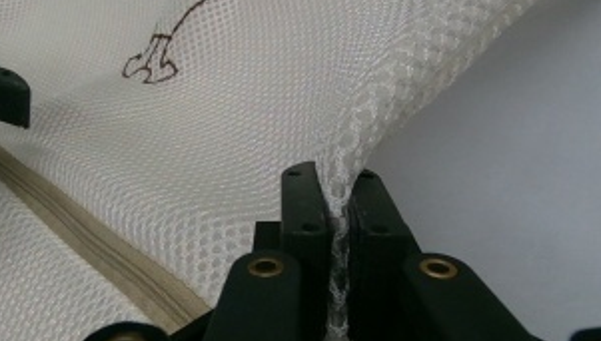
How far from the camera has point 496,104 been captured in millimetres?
188

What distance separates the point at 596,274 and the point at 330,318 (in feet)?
0.352

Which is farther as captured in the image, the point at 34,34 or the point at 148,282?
the point at 34,34

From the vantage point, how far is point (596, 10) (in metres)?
0.209

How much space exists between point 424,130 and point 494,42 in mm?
62

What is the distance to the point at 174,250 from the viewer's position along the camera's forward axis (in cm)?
15.0

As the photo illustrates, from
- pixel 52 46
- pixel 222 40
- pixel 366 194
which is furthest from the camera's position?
pixel 52 46

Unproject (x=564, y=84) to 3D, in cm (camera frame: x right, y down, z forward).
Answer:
(11.2, -3.7, 18.9)

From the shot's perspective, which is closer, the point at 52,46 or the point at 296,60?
the point at 296,60

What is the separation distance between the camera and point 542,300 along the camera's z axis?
14.1 cm

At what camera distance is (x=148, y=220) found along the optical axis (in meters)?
0.164

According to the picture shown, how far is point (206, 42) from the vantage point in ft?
0.764

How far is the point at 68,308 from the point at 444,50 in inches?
5.80

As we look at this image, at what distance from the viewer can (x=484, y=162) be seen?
0.174m

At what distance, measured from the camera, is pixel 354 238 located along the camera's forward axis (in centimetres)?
8.5

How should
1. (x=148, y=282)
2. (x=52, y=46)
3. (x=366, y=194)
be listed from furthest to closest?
1. (x=52, y=46)
2. (x=148, y=282)
3. (x=366, y=194)

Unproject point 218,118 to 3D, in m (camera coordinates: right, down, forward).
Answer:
(-0.039, -0.025, 0.206)

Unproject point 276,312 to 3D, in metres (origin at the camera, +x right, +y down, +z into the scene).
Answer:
(-0.004, 0.021, 0.063)

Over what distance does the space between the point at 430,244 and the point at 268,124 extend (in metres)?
0.086

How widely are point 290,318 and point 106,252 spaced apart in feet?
0.409

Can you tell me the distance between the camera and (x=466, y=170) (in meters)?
0.173

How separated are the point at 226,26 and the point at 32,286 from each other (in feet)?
0.503
